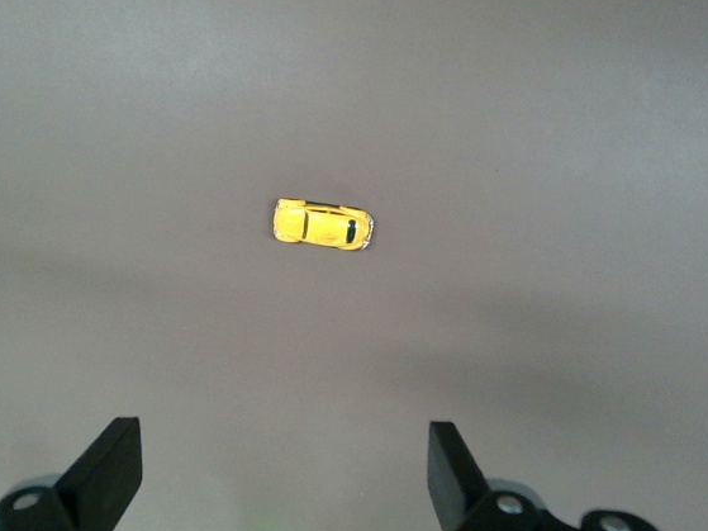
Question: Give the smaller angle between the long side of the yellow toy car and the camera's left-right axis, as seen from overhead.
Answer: Around 7 degrees.

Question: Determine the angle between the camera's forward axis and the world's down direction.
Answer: Around 13 degrees.

